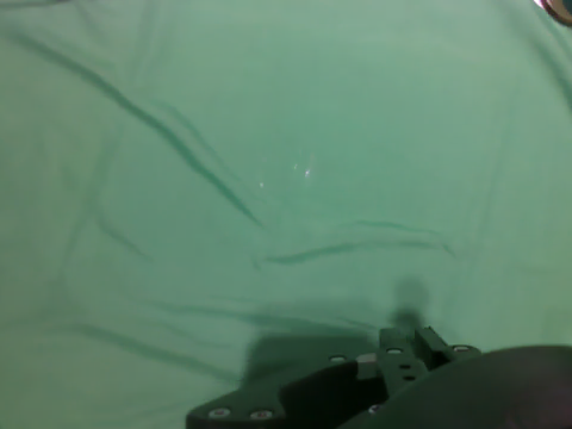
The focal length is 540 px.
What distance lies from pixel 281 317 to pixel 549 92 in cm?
32.8

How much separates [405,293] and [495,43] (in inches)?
9.86

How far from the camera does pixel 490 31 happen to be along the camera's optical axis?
50.2 cm

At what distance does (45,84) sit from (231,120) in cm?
16.9

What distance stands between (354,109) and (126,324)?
28.5 centimetres

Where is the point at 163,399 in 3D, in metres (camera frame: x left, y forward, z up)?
(0.109, 0.489, -0.165)

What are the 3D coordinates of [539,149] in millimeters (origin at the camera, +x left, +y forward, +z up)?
(-238, 496, 61)

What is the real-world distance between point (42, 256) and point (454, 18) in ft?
1.43

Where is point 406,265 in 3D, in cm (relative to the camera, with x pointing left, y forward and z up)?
(-11.2, 49.4, -4.7)

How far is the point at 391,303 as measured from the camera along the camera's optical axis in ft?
1.62

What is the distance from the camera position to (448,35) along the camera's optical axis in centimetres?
50.2

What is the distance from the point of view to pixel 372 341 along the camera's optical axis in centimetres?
49.1

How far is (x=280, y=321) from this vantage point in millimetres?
493

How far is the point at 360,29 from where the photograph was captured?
1.652 ft

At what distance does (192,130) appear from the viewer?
50.0 centimetres

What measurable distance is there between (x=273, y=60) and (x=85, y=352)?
0.31m

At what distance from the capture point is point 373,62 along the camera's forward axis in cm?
50.2

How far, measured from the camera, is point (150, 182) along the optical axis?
499 millimetres
